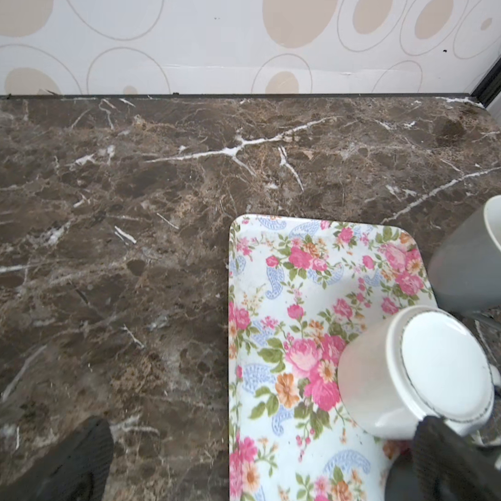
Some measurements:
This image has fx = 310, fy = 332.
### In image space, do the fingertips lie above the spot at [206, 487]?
Yes.

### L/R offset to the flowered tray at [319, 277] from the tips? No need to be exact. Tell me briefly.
Close to 62 mm to the right.

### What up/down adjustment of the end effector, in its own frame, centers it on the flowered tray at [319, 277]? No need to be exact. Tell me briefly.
It's 70 mm down in the gripper's frame.

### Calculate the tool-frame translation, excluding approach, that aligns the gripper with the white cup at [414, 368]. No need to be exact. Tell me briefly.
You'd move 102 mm to the right and 63 mm down.

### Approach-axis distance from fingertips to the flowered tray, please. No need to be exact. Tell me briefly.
215 mm in the pointing direction.

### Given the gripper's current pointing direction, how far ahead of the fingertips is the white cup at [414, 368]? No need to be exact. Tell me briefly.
89 mm.

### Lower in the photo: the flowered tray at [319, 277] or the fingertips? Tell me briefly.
The fingertips are lower in the photo.

